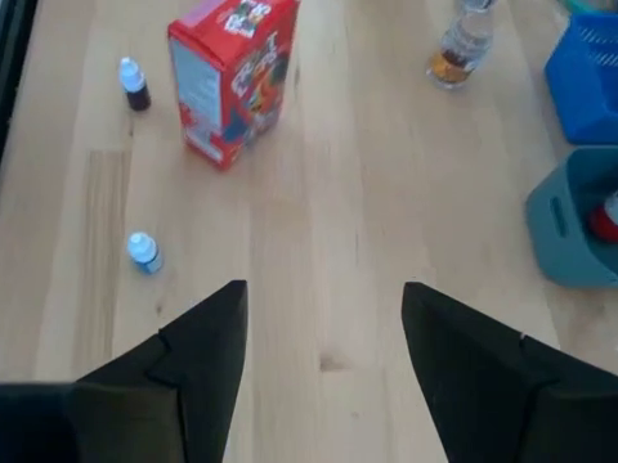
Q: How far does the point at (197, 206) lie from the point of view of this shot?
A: 32.0 centimeters
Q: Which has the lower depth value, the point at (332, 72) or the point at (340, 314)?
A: The point at (340, 314)
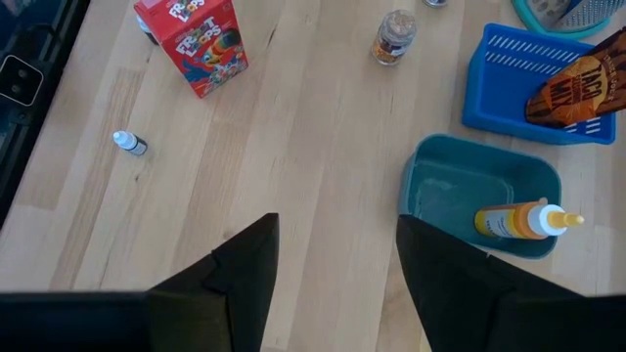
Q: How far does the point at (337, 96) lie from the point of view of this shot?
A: 38.9 centimeters
